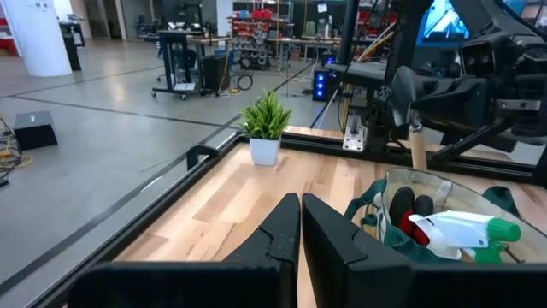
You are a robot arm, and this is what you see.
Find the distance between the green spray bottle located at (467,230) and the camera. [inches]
about 9 in
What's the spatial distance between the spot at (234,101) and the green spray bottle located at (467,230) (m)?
about 4.18 m
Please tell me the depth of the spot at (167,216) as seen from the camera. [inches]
about 19 in
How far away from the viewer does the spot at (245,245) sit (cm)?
about 7 cm
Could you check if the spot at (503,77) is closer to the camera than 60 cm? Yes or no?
yes
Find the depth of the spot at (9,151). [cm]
about 253 cm
